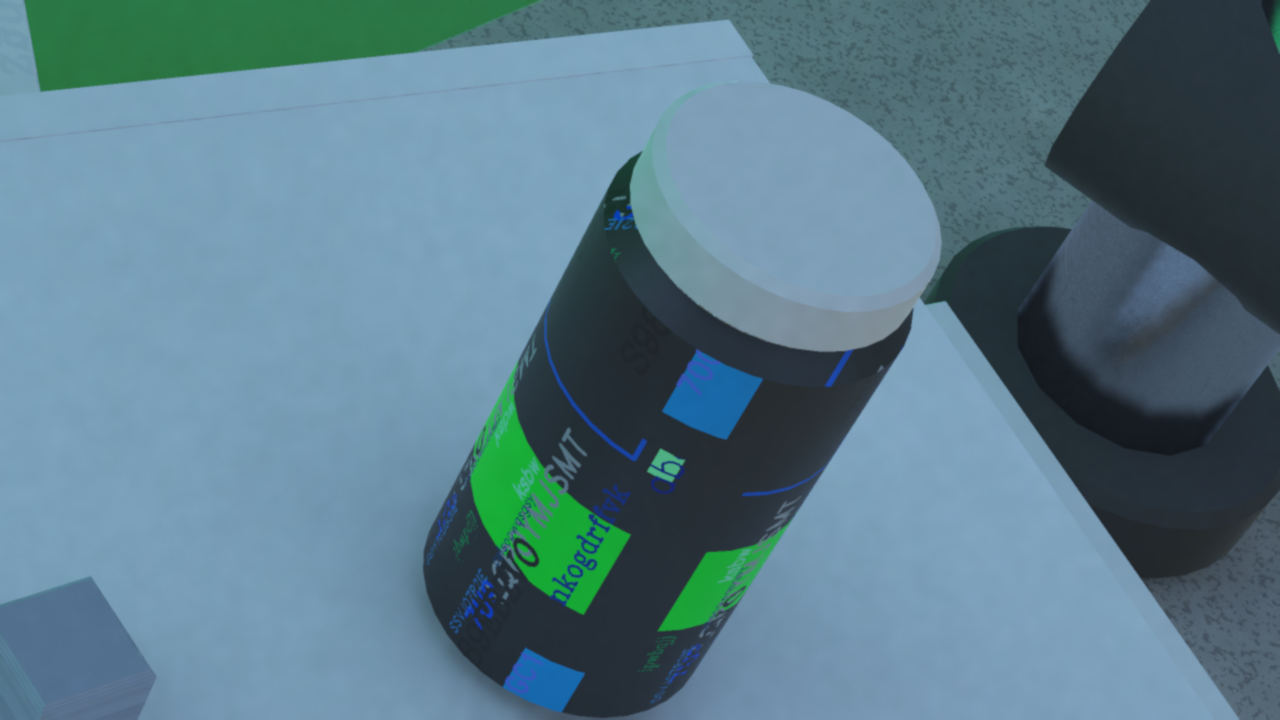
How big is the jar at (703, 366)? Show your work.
Actual size ≈ 13.8 cm
Opposite edges: (529, 700), (839, 107)
Apparent size = sqrt((839 - 529)^2 + (700 - 107)^2) = 669 px
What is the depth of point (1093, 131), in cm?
99.0
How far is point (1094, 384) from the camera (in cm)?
105.2
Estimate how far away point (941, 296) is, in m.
1.085
